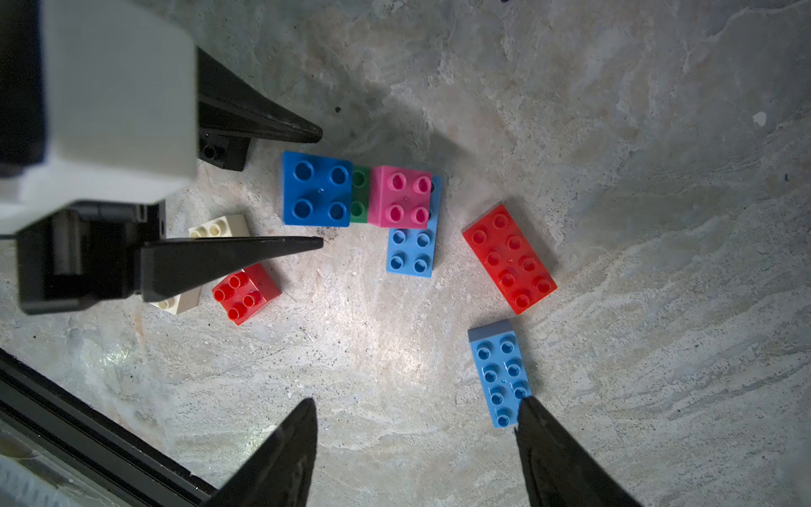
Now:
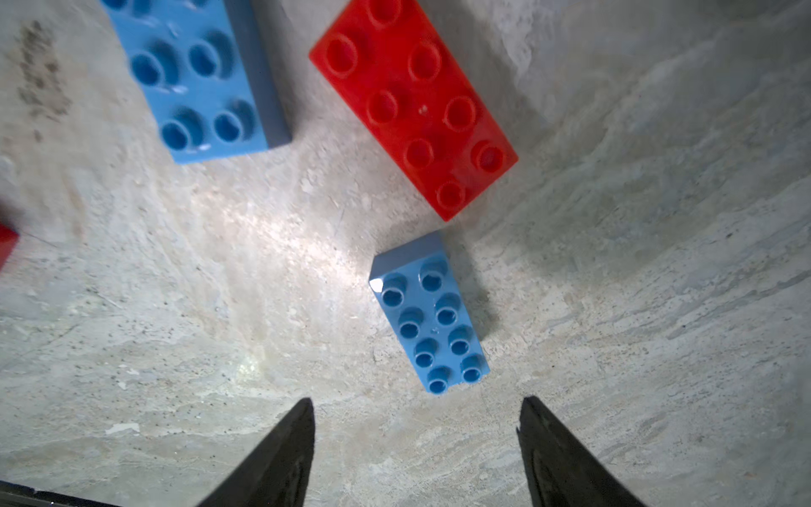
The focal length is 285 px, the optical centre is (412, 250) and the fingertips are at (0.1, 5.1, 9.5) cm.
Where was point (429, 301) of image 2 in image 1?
[503, 361]
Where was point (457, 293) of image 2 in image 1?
[520, 358]
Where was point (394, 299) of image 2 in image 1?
[484, 355]
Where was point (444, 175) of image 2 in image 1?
[519, 291]
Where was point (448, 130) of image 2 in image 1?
[523, 271]
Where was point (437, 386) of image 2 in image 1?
[502, 421]
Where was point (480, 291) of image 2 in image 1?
[531, 362]
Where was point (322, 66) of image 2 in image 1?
[469, 240]
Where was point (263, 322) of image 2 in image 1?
[392, 363]
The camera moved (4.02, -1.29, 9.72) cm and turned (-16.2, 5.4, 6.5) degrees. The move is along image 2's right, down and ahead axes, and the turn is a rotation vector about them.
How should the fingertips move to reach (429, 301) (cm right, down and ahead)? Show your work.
Same point in image 1: (503, 361)
Lens distortion: small
With the camera's turn undone = (503, 361) rotated by (16.2, -5.4, -6.5) degrees = (476, 265)
Disparity in x = 476 - 429 = 47 px
Pixels from centre = 476 - 412 = 64 px
Depth = (focal length * move right - pixels from centre * move ahead) / disparity = (285 * 4.02 - 64 * 9.72) / 47 = (1145.7 - 622.08) / 47 = 523.62 / 47 = 11.1 cm
Right of the camera = (x - centre x) * depth / focal length = (429 - 412) * 11.1 / 285 = 0.7 cm
Down from the camera = (y - centre y) * depth / focal length = (301 - 250) * 11.1 / 285 = 2.0 cm
From the fingertips = (right, down, depth) - fingertips = (0.7, 2.0, 11.1) - (0.1, 5.1, 9.5) = (0.6, -3.1, 1.6) cm
Would the fingertips close on that exact spot? no
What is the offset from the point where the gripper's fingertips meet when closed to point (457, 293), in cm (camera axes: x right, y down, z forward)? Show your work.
Same point in image 1: (520, 358)
Lens distortion: small
With the camera's turn undone = (520, 358) rotated by (16.2, -5.4, -6.5) degrees = (491, 261)
Disparity in x = 491 - 457 = 34 px
Pixels from centre = 491 - 412 = 79 px
Depth = (focal length * move right - pixels from centre * move ahead) / disparity = (285 * 4.02 - 79 * 9.72) / 34 = (1145.7 - 767.88) / 34 = 377.82 / 34 = 11.1 cm
Right of the camera = (x - centre x) * depth / focal length = (457 - 412) * 11.1 / 285 = 1.8 cm
Down from the camera = (y - centre y) * depth / focal length = (293 - 250) * 11.1 / 285 = 1.7 cm
From the fingertips = (right, down, depth) - fingertips = (1.8, 1.7, 11.1) - (0.1, 5.1, 9.5) = (1.7, -3.4, 1.6) cm
Would the fingertips close on that exact spot? no
